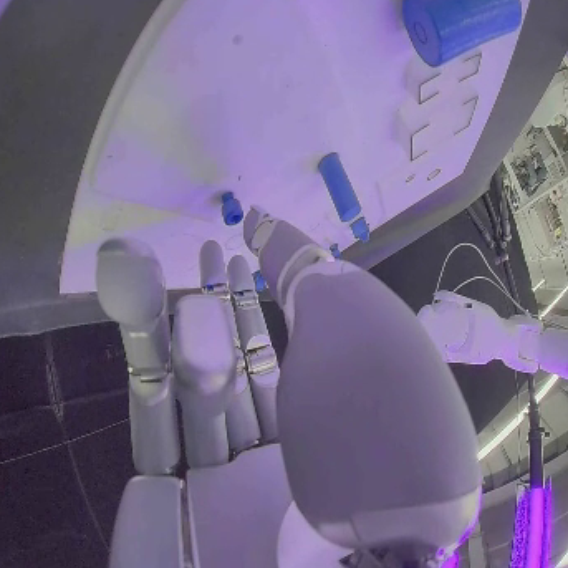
What's the depth of pixel (168, 244) in this frame?
[1] 0.336 meters
[2] 0.471 meters
[3] 0.240 meters
[4] 0.171 meters
4

What's the depth of pixel (477, 288) in this frame?
[1] 0.592 meters
[2] 1.147 meters
1

What's the depth of pixel (413, 245) in this frame?
[1] 0.688 meters
[2] 1.365 meters
1

What's the depth of pixel (224, 118) in this frame?
[1] 0.104 meters
[2] 0.168 meters
[3] 0.064 meters
1

What's the depth of pixel (308, 217) in this frame?
[1] 0.113 meters
[2] 0.514 meters
[3] 0.241 meters
[4] 0.053 meters
3

What's the depth of pixel (201, 227) in this frame?
[1] 0.719 meters
[2] 0.280 meters
[3] 0.449 meters
[4] 0.175 meters
4

Using depth, how far is pixel (168, 244) from pixel (224, 118)?
[1] 0.060 meters
[2] 0.036 meters
[3] 0.102 meters
[4] 0.173 meters
3

